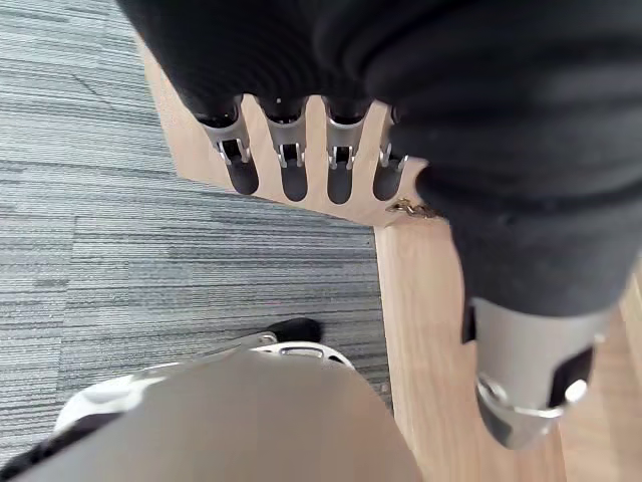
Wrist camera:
whats closer to the camera the spot at pixel (258, 88) or the spot at pixel (149, 223) The spot at pixel (258, 88)
whats closer to the camera the spot at pixel (110, 99) or the spot at pixel (88, 436) The spot at pixel (88, 436)
whats closer to the camera the spot at pixel (258, 428) or the spot at pixel (371, 351) The spot at pixel (258, 428)
What's the depth to the spot at pixel (52, 312)? 0.507 m
Judging from the image, how far is the spot at pixel (52, 312) from the spot at pixel (258, 428)? 0.578 m
I'm wondering how far the spot at pixel (371, 351) is from the spot at pixel (149, 223). 0.519 m
